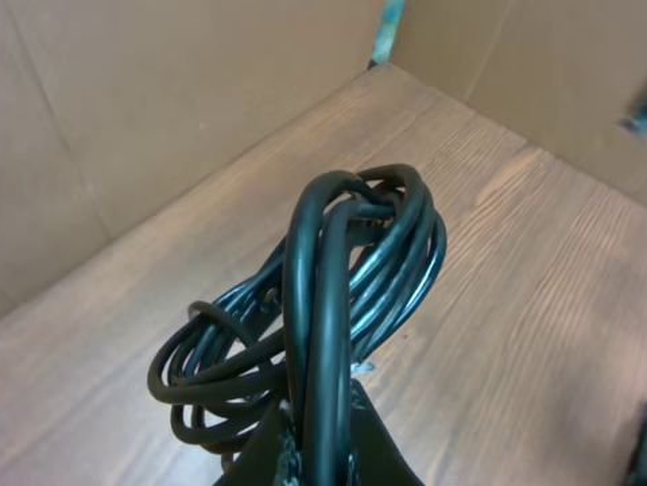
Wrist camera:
Along the camera's viewing axis, point <270, 142> is 831 millimeters out.
Along the camera's viewing axis, point <372, 138> is 874 millimeters out.
Along the camera's viewing axis, point <88, 348> is 571 millimeters out.
Along the camera's viewing axis, point <336, 448> is 73 millimeters out.
Along the camera's viewing axis, point <97, 311> is 601 millimeters out.
Along the camera's viewing axis, point <65, 165> is 528 millimeters out.
The estimated distance from point <270, 142> to point <65, 165> is 381 millimeters.
In camera coordinates, point <313, 43> has a depth of 781 millimeters.
